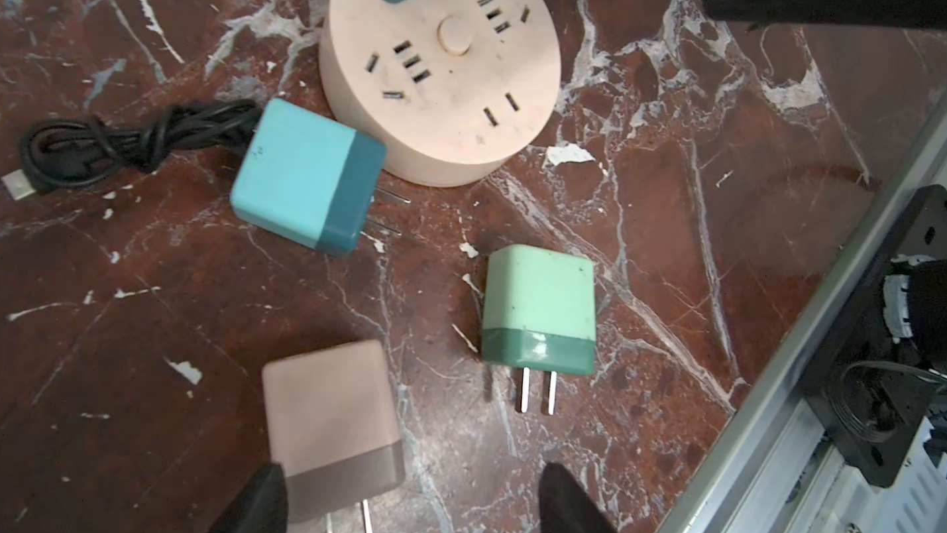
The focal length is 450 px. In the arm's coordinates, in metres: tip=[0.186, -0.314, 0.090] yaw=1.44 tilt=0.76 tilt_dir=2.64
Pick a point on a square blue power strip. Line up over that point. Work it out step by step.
Square blue power strip: pixel (303, 189)
Going straight down, the gripper lands at: (359, 442)
Gap right in the image ≈ -0.021 m
Gap up in the image ≈ 0.077 m
Image right, in the arm's axes = (cos(yaw), sin(yaw)) = (cos(1.44), sin(1.44)) = (0.130, 0.991)
Image up, in the arm's axes = (-sin(yaw), cos(yaw)) = (-0.991, 0.130)
Move = gap right · image right + gap up · image up = -0.021 · (0.130, 0.991) + 0.077 · (-0.991, 0.130) = (-0.079, -0.011) m
New position = tip + move = (0.186, -0.314) + (-0.079, -0.011) = (0.107, -0.325) m
Distance to move = √((-0.079)² + (-0.011)²) = 0.080 m
Lined up before moving (within 0.02 m)? 0.080 ≥ 0.02, so no
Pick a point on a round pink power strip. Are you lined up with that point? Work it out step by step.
Round pink power strip: pixel (440, 70)
Going straight down, the gripper lands at: (359, 442)
Gap right in the image ≈ 0.028 m
Gap up in the image ≈ 0.127 m
Image right, in the arm's axes = (cos(yaw), sin(yaw)) = (cos(1.44), sin(1.44)) = (0.130, 0.991)
Image up, in the arm's axes = (-sin(yaw), cos(yaw)) = (-0.991, 0.130)
Move = gap right · image right + gap up · image up = 0.028 · (0.130, 0.991) + 0.127 · (-0.991, 0.130) = (-0.122, 0.044) m
New position = tip + move = (0.186, -0.314) + (-0.122, 0.044) = (0.064, -0.270) m
Distance to move = √((-0.122)² + 0.044²) = 0.130 m
Lined up (within 0.02 m)? 0.130 ≥ 0.02, so no
